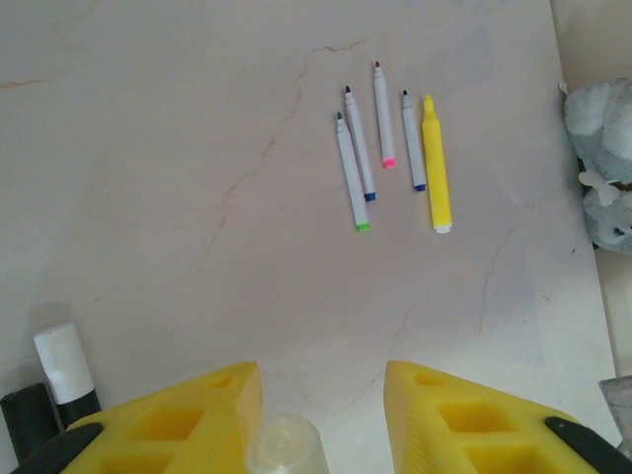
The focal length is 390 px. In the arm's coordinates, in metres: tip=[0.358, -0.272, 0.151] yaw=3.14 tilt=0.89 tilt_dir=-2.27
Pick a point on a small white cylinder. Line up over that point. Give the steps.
Small white cylinder: pixel (57, 343)
Going straight down, the gripper lands at: (163, 345)
Gap right in the image ~ -0.046 m
Gap up in the image ~ 0.004 m
Image right, in the arm's axes = (cos(yaw), sin(yaw)) = (cos(3.14), sin(3.14)) = (-1.000, 0.002)
Image up, in the arm's axes = (-sin(yaw), cos(yaw)) = (-0.002, -1.000)
Move = gap right * image right + gap up * image up = -0.046 * (-1.000, 0.002) + 0.004 * (-0.002, -1.000) = (0.046, -0.004) m
Target = tip + move = (0.358, -0.272) + (0.046, -0.004) = (0.404, -0.276) m
Length of the move = sqrt(0.046**2 + (-0.004)**2) = 0.046 m
Lined up already (within 0.02 m)? 0.046 >= 0.02, so no
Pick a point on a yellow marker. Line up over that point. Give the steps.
Yellow marker: pixel (431, 127)
Going straight down, the gripper lands at: (163, 345)
Gap right in the image ~ 0.209 m
Gap up in the image ~ 0.170 m
Image right, in the arm's axes = (cos(yaw), sin(yaw)) = (cos(3.14), sin(3.14)) = (-1.000, 0.002)
Image up, in the arm's axes = (-sin(yaw), cos(yaw)) = (-0.002, -1.000)
Move = gap right * image right + gap up * image up = 0.209 * (-1.000, 0.002) + 0.170 * (-0.002, -1.000) = (-0.209, -0.170) m
Target = tip + move = (0.358, -0.272) + (-0.209, -0.170) = (0.149, -0.442) m
Length of the move = sqrt((-0.209)**2 + (-0.170)**2) = 0.269 m
Lined up already (within 0.02 m)? 0.269 >= 0.02, so no
